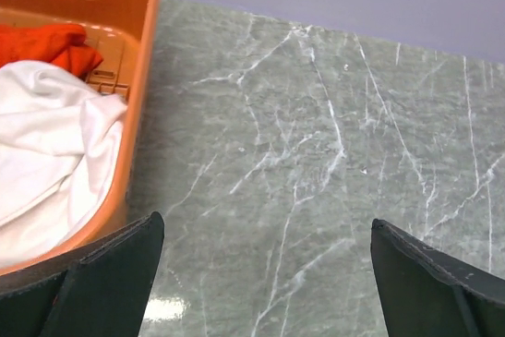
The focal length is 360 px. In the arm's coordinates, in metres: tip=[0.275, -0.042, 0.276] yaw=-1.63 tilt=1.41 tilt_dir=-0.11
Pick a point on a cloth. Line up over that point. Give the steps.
Cloth: pixel (53, 129)
Going straight down, the gripper lands at: (204, 322)
Error right in the picture ≈ -0.160 m
Error up in the picture ≈ 0.141 m
Picture right, in the arm's axes = (cos(yaw), sin(yaw)) = (cos(-1.63), sin(-1.63)) = (-0.059, -0.998)
Picture up, in the arm's axes = (-sin(yaw), cos(yaw)) = (0.998, -0.059)
Move = error right × picture right + error up × picture up = -0.160 × (-0.059, -0.998) + 0.141 × (0.998, -0.059) = (0.150, 0.151) m
Goal = tip + move = (0.275, -0.042) + (0.150, 0.151) = (0.425, 0.109) m
Distance to move = √(0.150² + 0.151²) = 0.213 m
Lined up to begin with (within 0.02 m)? 0.213 ≥ 0.02, so no
